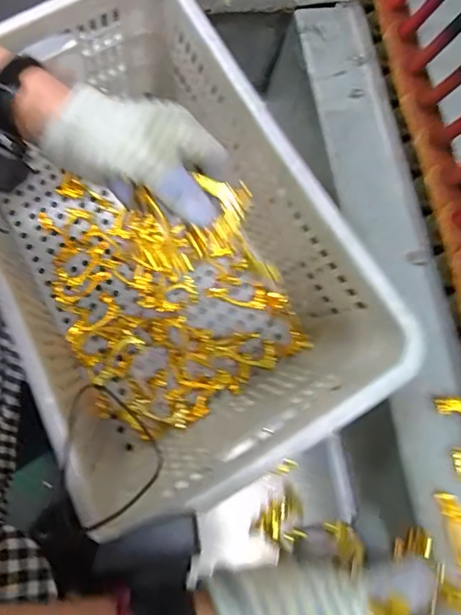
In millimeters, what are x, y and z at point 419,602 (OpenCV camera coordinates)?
(105, 167, 364)

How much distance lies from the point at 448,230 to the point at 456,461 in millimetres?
253

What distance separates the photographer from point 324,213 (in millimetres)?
514

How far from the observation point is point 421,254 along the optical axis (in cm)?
64.9

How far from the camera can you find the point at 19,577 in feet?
1.305

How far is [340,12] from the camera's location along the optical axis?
2.133 feet

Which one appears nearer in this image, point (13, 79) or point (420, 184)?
point (13, 79)

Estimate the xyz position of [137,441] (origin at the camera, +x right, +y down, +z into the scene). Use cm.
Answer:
(-13.7, 17.0, 70.8)

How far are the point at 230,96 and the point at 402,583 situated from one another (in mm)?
442

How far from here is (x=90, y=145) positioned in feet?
1.024

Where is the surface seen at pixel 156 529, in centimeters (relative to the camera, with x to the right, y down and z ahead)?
(-5.7, 14.3, 36.6)

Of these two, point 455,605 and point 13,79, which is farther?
point 455,605

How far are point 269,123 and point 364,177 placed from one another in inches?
6.94

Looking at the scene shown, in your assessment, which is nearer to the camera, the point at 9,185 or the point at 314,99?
the point at 9,185

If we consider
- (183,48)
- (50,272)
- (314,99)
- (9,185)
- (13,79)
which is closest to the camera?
(13,79)

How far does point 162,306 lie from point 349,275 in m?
0.288

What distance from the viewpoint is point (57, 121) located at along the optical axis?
0.998ft

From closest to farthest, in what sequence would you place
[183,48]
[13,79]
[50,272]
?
1. [13,79]
2. [183,48]
3. [50,272]

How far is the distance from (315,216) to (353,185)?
0.139 meters

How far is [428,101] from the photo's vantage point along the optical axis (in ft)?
2.095

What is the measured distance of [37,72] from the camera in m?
0.313

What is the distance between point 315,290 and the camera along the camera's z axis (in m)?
0.642

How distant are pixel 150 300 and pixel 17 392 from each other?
224 millimetres
